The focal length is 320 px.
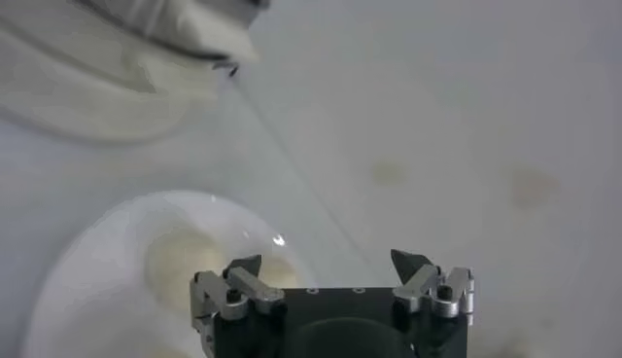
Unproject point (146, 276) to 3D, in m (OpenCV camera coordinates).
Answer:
(-0.162, 0.089, 0.308)

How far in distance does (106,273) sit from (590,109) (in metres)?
0.69

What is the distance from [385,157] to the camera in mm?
624

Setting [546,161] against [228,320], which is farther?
[546,161]

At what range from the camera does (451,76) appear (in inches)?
22.11

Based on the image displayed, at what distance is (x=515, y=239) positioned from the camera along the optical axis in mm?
574

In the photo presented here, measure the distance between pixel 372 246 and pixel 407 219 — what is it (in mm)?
92

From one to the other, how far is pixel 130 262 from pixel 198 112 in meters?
0.35

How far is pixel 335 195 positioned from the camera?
669mm

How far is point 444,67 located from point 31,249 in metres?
0.61

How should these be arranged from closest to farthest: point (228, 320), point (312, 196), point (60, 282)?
point (228, 320) → point (60, 282) → point (312, 196)

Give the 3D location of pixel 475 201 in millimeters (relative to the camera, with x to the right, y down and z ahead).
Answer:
(298, 31, 585)

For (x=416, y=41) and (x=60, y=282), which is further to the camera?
(x=416, y=41)

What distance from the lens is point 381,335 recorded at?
0.13m

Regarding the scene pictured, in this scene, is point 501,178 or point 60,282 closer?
point 60,282

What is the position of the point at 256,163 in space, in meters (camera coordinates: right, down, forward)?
(-0.109, -0.040, 0.614)

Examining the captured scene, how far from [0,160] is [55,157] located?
42 mm

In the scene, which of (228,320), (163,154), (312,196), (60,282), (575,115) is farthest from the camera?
(312,196)

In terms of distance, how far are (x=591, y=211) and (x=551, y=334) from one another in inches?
9.27

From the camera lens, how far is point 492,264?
1.950ft

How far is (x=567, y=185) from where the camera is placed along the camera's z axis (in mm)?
534

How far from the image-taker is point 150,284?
30.6 centimetres

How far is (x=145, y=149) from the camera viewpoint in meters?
0.43
